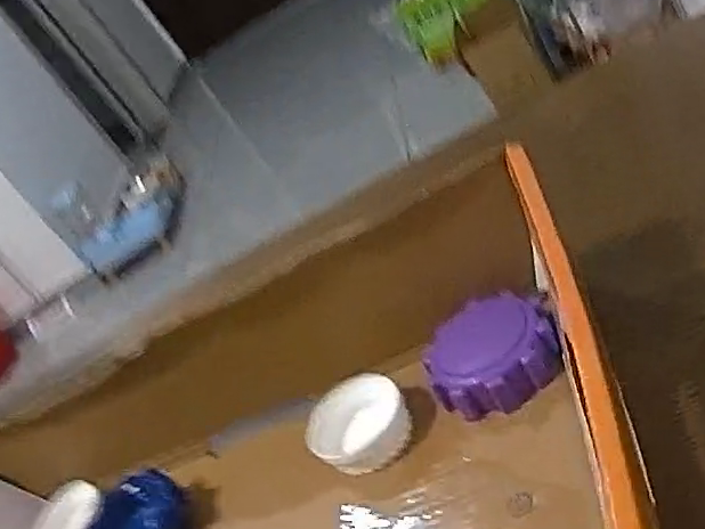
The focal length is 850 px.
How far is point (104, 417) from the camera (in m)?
0.393
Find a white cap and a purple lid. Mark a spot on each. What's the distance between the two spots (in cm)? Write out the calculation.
White cap: at (361, 422), depth ~ 32.6 cm
Purple lid: at (493, 356), depth ~ 30.5 cm
Difference in the image plane ~ 5.4 cm
Depth difference = 32.6 - 30.5 = 2.1 cm
Straight-line distance = sqrt(difference in the image plane**2 + depth difference**2) = sqrt(5.4**2 + 2.1**2) = 5.8 cm
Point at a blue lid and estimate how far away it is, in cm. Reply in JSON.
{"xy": [140, 525], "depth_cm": 35.5}
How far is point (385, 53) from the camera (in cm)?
301.7
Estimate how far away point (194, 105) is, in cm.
403.3
